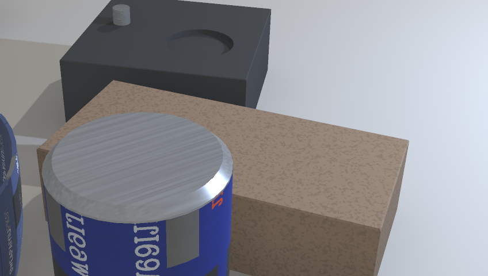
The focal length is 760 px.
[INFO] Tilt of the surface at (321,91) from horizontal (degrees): 0
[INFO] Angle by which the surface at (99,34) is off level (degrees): 0
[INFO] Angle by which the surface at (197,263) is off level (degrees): 90
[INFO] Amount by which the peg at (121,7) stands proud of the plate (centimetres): 1.1
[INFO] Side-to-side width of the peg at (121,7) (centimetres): 1.2
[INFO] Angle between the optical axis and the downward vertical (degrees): 58
